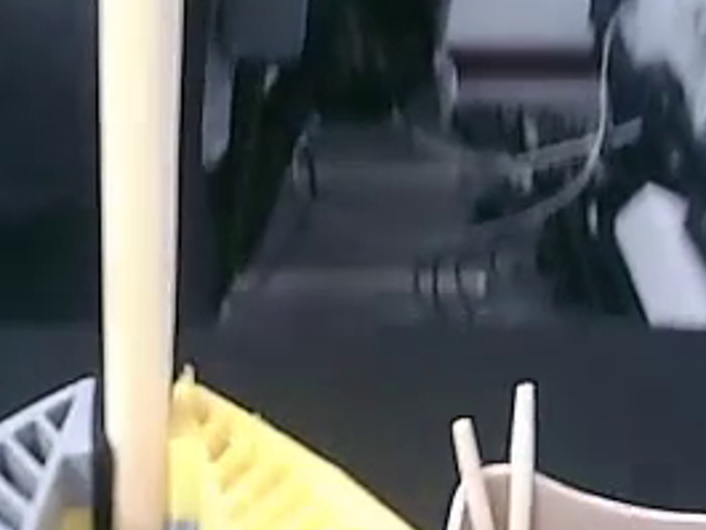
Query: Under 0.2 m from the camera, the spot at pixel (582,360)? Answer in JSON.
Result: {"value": false}
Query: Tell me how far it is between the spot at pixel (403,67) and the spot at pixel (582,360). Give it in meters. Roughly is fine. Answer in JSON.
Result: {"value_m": 1.5}
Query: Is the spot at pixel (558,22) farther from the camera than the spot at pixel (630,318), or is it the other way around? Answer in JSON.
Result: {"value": "spot at pixel (558,22)"}
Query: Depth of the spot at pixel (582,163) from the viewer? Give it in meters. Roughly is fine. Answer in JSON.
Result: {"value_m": 1.9}
